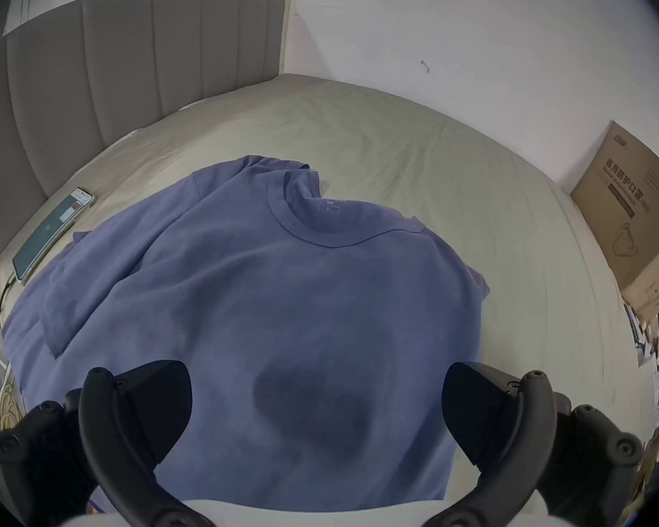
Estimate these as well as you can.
Euclidean the spot at (x=449, y=418)–the spot at (x=266, y=427) (meters) ... 0.10
the spot at (x=428, y=409) ↔ the spot at (x=239, y=264) distance (meters) ... 0.17
closest to lens, the spot at (x=428, y=409) or the spot at (x=449, y=418) ... spot at (x=449, y=418)
the spot at (x=266, y=427) depth from viewpoint (meters) ... 0.11
further back: the spot at (x=479, y=117) or the spot at (x=334, y=255) ... spot at (x=479, y=117)
